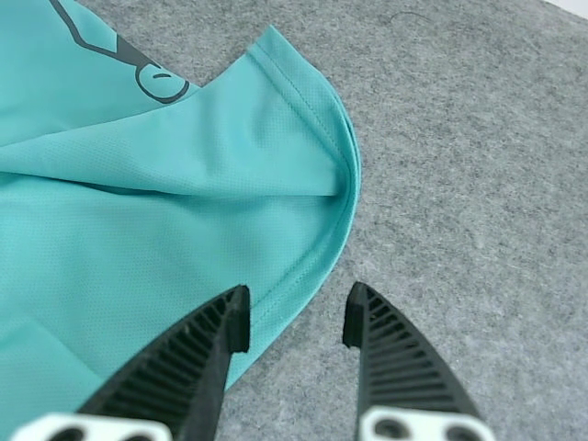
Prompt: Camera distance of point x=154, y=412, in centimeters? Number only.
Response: 8.2

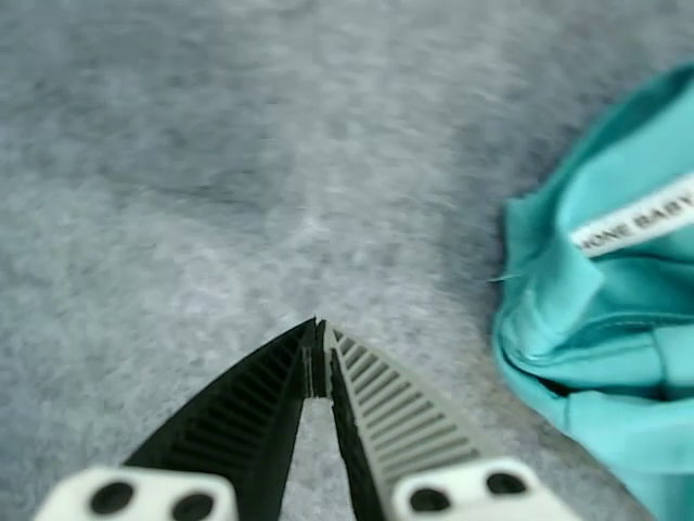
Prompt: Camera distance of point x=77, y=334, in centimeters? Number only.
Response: 15.6

